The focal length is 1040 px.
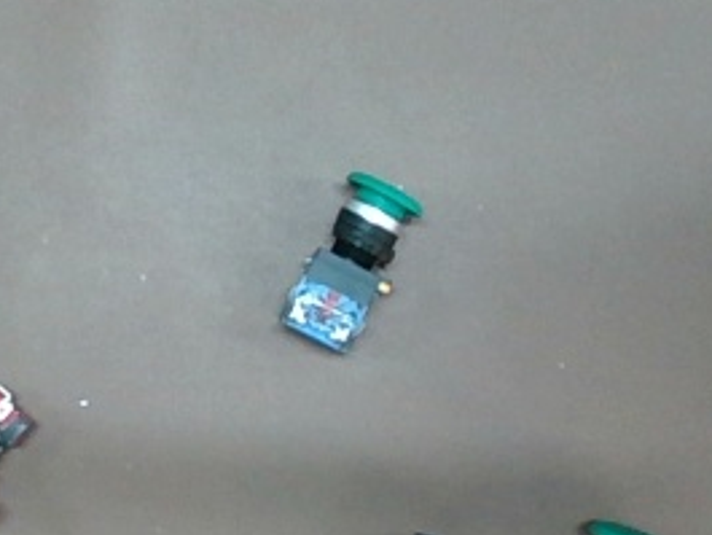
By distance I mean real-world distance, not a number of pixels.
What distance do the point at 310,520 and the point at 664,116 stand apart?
254 mm

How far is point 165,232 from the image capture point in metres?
0.490

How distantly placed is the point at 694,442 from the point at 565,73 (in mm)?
186

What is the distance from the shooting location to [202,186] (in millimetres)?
493

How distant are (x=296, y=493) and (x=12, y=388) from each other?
0.473 ft

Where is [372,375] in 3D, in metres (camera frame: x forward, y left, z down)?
(0.496, -0.007, 0.052)

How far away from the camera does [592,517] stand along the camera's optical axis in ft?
1.645

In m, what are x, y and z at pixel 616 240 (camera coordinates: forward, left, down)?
(0.510, -0.123, -0.011)

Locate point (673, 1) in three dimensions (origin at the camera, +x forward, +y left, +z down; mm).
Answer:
(518, -147, -122)

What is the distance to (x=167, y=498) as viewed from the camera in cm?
48.3

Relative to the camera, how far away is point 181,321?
1.603 ft

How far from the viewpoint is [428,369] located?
0.498 meters

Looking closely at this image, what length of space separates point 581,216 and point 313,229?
0.418 ft

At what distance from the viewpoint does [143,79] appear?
0.494m

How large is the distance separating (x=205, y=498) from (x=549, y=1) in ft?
0.931

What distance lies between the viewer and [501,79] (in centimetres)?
50.9

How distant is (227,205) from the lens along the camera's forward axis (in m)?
0.494

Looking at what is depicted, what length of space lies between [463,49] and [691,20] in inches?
4.28
